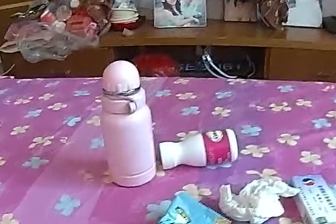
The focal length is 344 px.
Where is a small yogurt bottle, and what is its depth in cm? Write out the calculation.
Pixel: (203, 148)
Edge pixels: (159, 154), (238, 145)
Apparent span = √((238 − 159)² + (154 − 145)²) = 80 px
Physical span ≈ 11.4 cm
Depth = focal length × physical span ÷ apparent span = 344 × 11.4 ÷ 80 = 49.0 cm
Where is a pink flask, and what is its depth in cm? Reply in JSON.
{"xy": [127, 126], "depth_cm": 42.1}
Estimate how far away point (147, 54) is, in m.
1.560
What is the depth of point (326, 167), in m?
0.501
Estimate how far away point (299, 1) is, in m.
1.603
